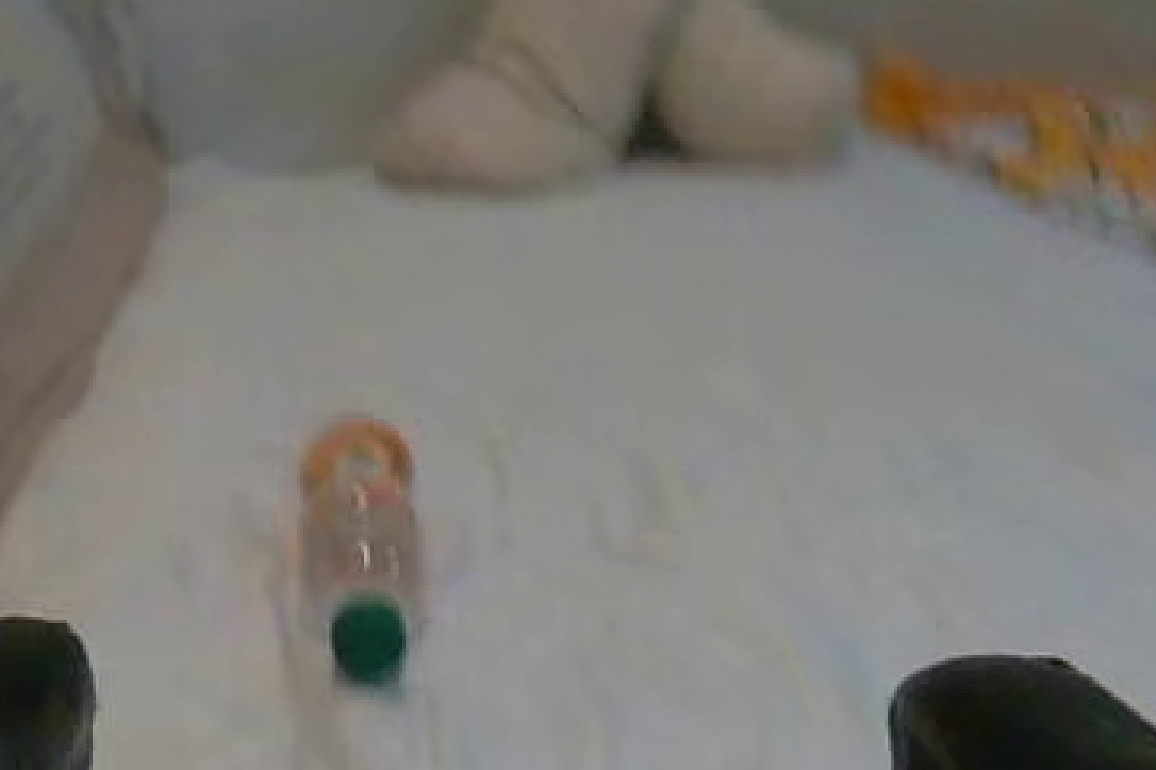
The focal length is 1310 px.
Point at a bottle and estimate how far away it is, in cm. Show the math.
Pixel: (362, 541)
Opposite edges: (301, 552), (419, 552)
Size in pixels = 419 - 301 = 118 px
Physical size ≈ 5.3 cm
Depth = focal length · physical size / size in pixels = 1310 · 5.3 / 118 = 58.8 cm
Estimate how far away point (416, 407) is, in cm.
77.6
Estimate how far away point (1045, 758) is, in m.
0.082
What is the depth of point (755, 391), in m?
0.771
